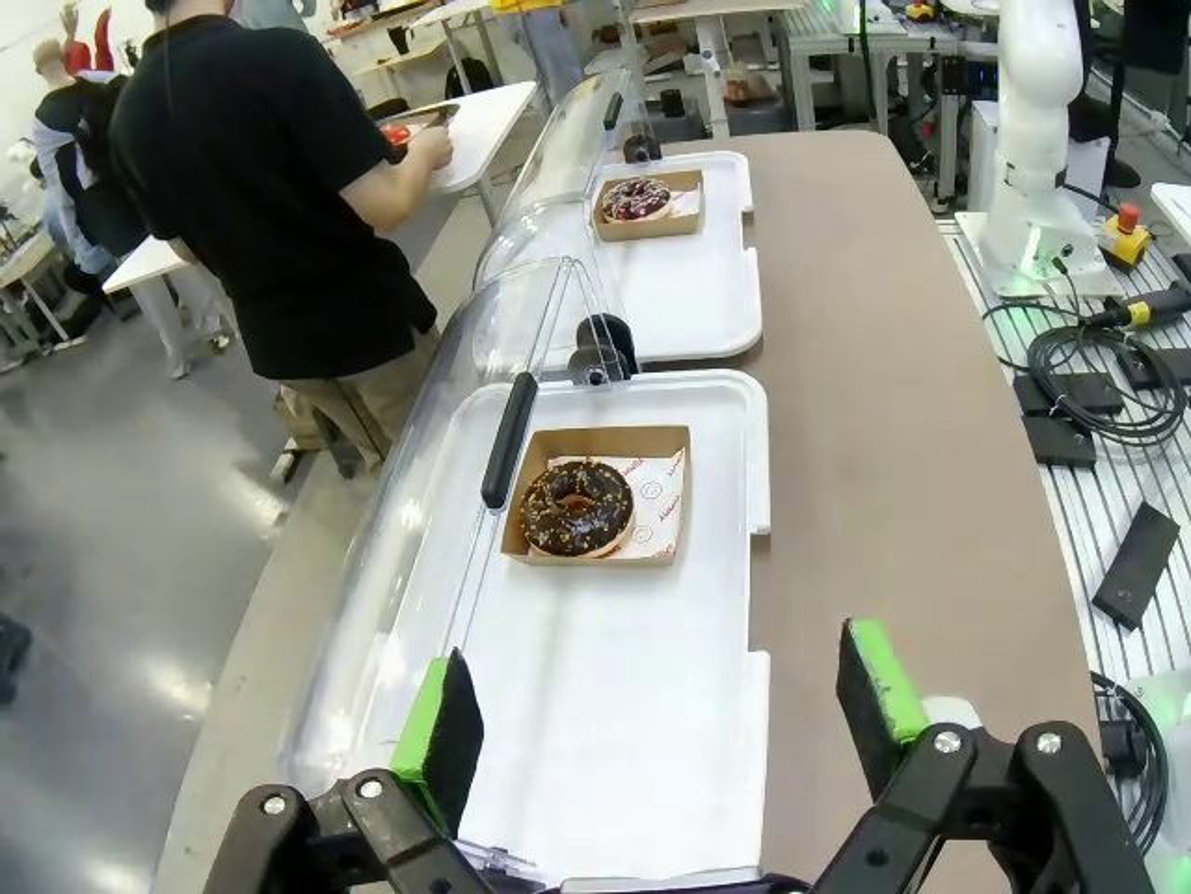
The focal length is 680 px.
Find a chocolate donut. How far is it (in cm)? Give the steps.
Pixel: (577, 507)
Opposite edges: (521, 508), (633, 508)
Apparent size = 633 - 521 = 112 px
True size ≈ 9.1 cm
Distance = focal length × true size / apparent size = 680 × 9.1 / 112 = 55.2 cm
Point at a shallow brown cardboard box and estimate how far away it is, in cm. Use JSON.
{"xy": [642, 438], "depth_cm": 58.7}
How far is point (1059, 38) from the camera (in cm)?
54.9
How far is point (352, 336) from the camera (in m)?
1.002
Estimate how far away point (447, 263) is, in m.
2.755
